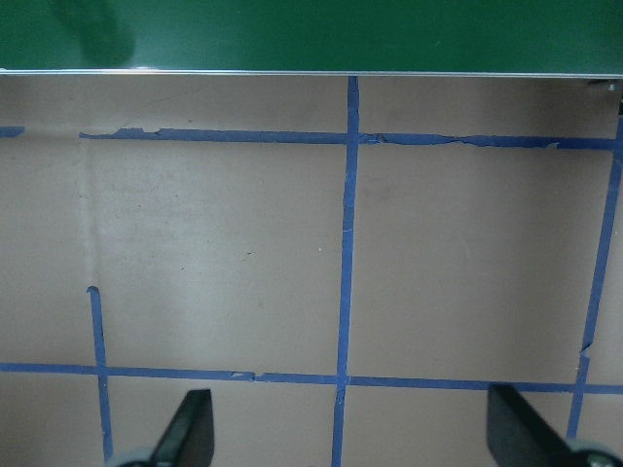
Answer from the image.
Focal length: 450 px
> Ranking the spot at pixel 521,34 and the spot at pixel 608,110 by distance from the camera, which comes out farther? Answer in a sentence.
Between the spot at pixel 608,110 and the spot at pixel 521,34, the one that lies farther from the camera is the spot at pixel 608,110.
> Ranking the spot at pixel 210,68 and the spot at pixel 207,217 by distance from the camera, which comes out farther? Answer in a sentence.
Between the spot at pixel 207,217 and the spot at pixel 210,68, the one that lies farther from the camera is the spot at pixel 207,217.
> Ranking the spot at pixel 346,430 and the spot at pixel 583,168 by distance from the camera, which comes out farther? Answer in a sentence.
Between the spot at pixel 583,168 and the spot at pixel 346,430, the one that lies farther from the camera is the spot at pixel 346,430.
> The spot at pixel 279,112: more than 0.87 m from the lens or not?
no
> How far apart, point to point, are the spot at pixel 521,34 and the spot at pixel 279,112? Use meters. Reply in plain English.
Straight-line distance, the spot at pixel 521,34 to the spot at pixel 279,112: 0.200 m.
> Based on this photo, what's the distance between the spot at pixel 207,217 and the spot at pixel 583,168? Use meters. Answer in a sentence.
Taking depth into account, the spot at pixel 207,217 and the spot at pixel 583,168 are 0.348 m apart.
